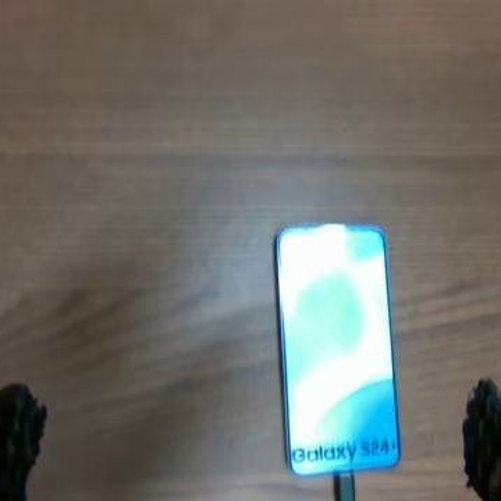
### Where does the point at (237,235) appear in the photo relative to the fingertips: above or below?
In the photo, the point at (237,235) is above the fingertips.

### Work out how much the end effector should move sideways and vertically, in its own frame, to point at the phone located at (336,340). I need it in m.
The gripper should go 0.051 m right and 0.111 m down.

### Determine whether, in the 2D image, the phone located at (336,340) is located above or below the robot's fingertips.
In the 2D image, the phone located at (336,340) is above the robot's fingertips.

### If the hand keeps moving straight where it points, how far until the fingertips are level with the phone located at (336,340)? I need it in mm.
171 mm or so.

